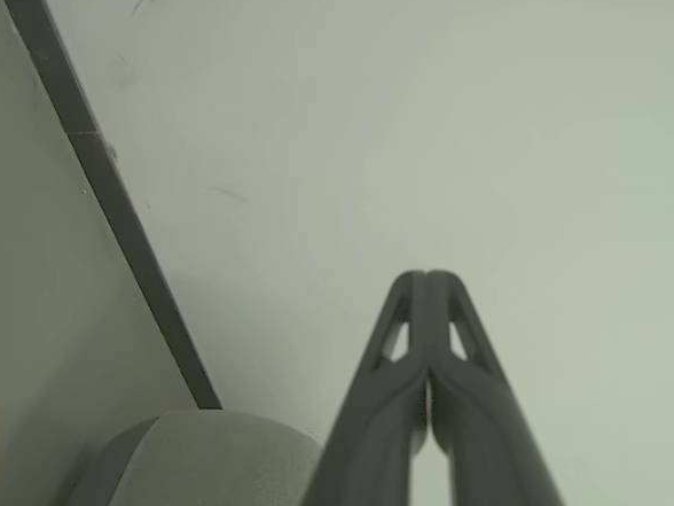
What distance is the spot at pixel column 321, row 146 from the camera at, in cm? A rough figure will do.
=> 54 cm
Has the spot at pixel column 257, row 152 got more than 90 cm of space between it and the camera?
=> no
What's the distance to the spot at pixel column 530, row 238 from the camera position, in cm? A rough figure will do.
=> 53 cm
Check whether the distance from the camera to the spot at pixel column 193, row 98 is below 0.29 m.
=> no
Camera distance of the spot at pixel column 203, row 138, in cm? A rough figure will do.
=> 57 cm
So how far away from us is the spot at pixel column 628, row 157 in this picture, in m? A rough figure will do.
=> 0.47 m
